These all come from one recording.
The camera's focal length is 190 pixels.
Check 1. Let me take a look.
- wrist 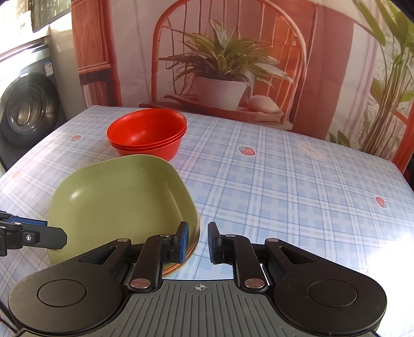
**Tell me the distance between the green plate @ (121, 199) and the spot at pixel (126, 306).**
0.154 metres

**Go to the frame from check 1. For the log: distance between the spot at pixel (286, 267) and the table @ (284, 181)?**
0.226 metres

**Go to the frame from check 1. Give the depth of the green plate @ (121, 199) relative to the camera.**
0.185 metres

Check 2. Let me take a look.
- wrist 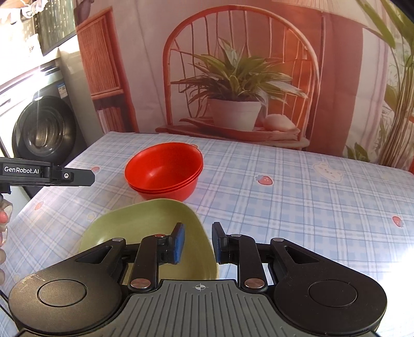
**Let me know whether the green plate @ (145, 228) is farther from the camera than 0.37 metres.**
No

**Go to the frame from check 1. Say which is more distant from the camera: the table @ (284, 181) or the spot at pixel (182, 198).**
The table @ (284, 181)

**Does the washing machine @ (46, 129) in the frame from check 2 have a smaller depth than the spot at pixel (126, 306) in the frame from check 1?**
No

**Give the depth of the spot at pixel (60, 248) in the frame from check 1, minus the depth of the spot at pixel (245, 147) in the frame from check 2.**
-0.280 metres

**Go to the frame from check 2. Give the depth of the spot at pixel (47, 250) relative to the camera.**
0.232 metres

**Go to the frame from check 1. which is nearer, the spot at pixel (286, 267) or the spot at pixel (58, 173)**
The spot at pixel (286, 267)

